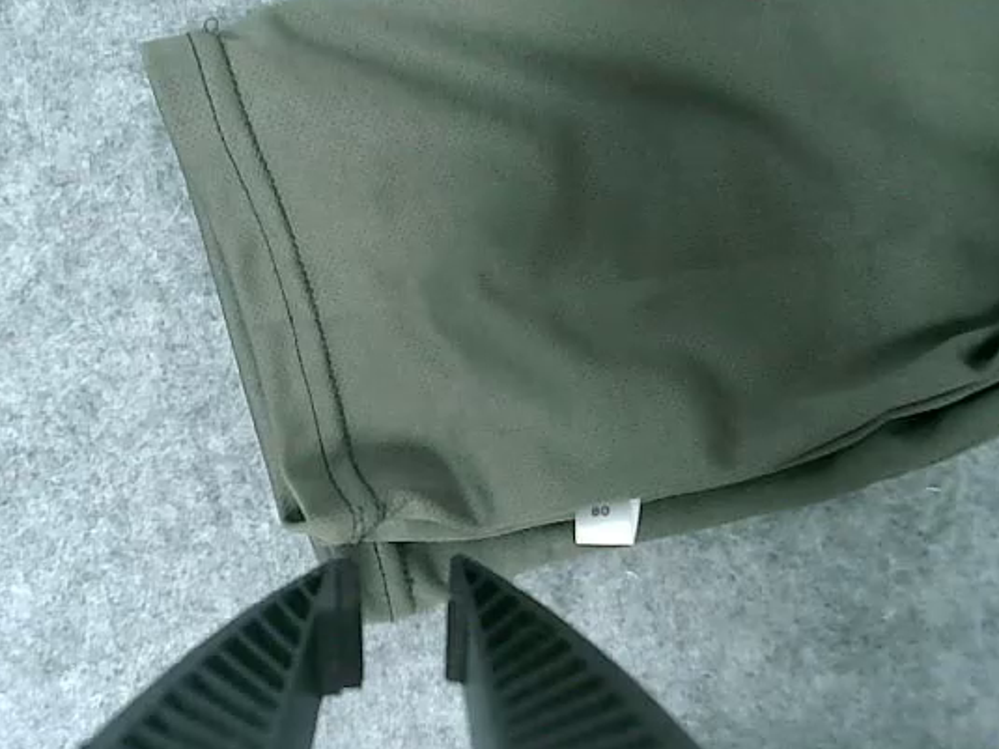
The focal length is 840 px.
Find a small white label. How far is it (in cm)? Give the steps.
Pixel: (605, 525)
Edges: (574, 522), (637, 522)
Apparent size = 637 − 574 = 63 px
Real size ≈ 1.7 cm
Distance from the camera = focal length × real size ÷ apparent size = 840 × 1.7 ÷ 63 = 22.7 cm
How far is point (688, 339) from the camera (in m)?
0.218
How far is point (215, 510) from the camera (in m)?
0.238
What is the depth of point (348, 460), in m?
0.224
